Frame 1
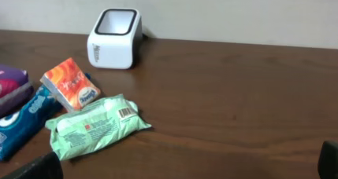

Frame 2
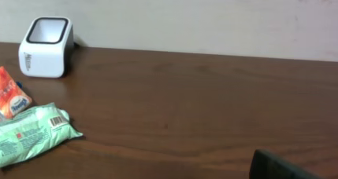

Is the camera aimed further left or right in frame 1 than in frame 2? left
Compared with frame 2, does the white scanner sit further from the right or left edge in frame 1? left
